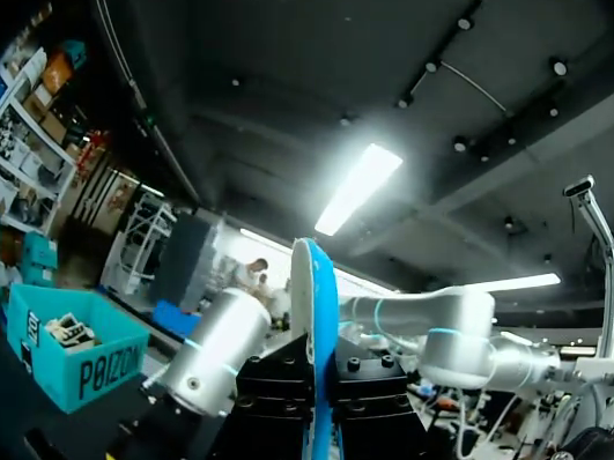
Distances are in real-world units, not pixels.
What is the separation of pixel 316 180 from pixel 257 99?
5.251 ft

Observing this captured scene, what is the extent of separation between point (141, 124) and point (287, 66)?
272.4 centimetres

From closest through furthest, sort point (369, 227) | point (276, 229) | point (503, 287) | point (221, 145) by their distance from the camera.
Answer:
point (503, 287) < point (221, 145) < point (369, 227) < point (276, 229)

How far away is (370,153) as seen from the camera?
181.1cm

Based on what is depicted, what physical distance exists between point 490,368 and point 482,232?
3.54 meters

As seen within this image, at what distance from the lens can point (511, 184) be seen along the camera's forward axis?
2.19 meters

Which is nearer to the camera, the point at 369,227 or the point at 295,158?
the point at 295,158

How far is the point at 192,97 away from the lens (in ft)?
9.55

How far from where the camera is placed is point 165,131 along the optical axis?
3.27 meters

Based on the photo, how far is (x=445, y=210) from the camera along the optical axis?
2.81 metres

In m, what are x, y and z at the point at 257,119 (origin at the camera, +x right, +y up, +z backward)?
(-0.678, 1.490, -3.018)

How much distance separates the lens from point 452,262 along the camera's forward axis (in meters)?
4.32

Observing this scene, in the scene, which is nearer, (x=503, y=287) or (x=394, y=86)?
(x=394, y=86)

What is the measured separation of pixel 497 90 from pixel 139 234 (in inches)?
209.82

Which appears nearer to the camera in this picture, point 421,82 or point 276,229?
point 421,82

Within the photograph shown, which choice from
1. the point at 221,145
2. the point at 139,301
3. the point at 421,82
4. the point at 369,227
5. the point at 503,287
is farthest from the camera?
the point at 369,227

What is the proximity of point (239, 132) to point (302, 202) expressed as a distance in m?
1.88

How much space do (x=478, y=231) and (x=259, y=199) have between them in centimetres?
432.8

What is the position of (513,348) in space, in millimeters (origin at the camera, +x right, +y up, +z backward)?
(413, -229, -314)

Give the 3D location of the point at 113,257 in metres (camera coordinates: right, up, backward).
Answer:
(-3.456, -0.391, -3.342)

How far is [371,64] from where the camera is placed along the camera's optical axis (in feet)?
5.78

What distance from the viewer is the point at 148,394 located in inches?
9.08

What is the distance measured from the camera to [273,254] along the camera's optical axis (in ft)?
18.30
